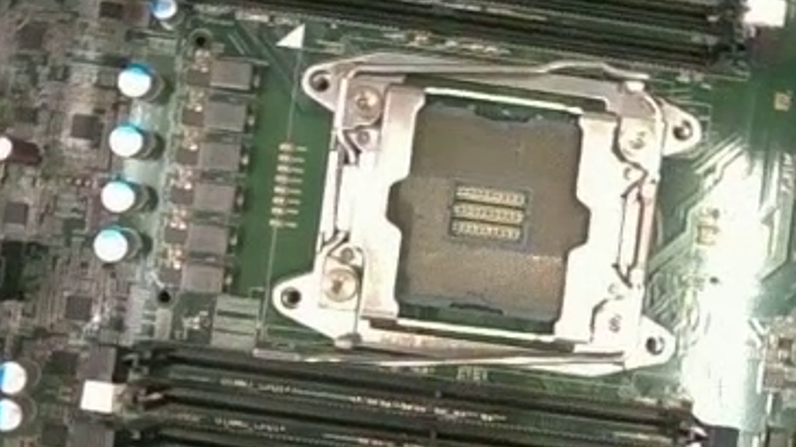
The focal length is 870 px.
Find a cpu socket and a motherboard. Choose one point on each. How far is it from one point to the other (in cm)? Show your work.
Cpu socket: at (490, 200), depth ≈ 22.1 cm
Motherboard: at (371, 193), depth ≈ 21.5 cm
Difference in the image plane ≈ 3.0 cm
Depth difference = 22.1 − 21.5 = 0.6 cm
Distance = √(difference in the image plane² + depth difference²) = √(3.0² + 0.6²) = 3.1 cm
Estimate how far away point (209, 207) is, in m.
0.216
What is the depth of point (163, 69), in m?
0.222
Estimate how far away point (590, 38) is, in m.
0.222
